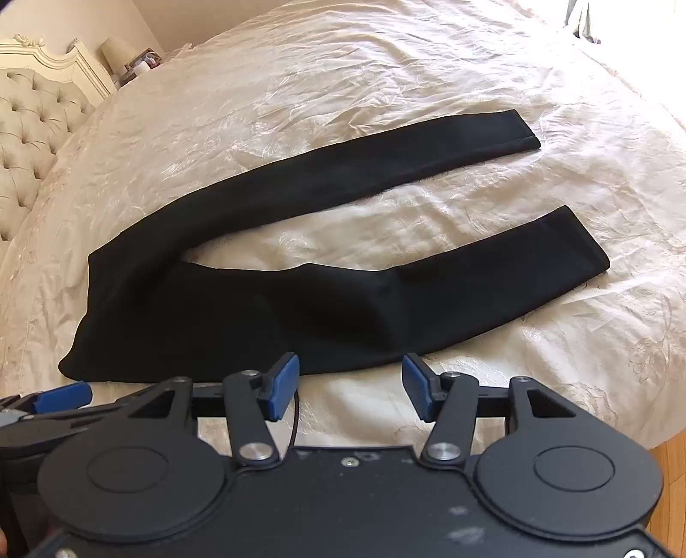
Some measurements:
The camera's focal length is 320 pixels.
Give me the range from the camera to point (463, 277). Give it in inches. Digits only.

12.1

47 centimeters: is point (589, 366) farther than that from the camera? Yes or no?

no

